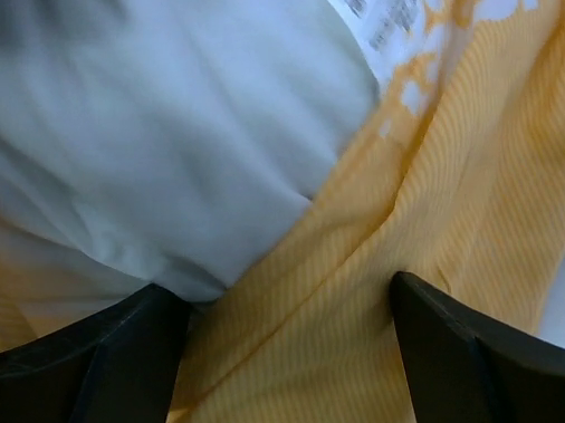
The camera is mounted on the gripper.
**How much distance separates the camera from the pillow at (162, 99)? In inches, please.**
4.4 in

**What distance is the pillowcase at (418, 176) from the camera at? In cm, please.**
13.3 cm

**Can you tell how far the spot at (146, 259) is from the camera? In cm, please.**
12.3 cm

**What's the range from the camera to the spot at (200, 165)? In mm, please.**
117 mm

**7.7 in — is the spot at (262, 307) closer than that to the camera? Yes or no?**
yes

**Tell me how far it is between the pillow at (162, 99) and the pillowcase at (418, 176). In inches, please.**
3.0 in

